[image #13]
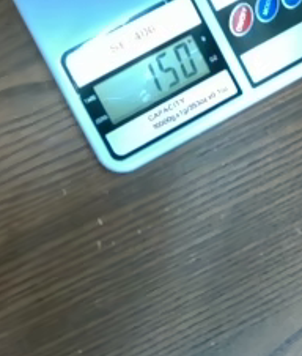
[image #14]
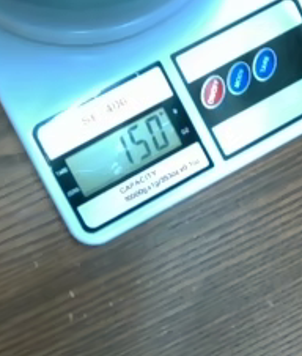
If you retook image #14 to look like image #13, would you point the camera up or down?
down
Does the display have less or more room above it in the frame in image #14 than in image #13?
more
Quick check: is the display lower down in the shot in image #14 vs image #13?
yes
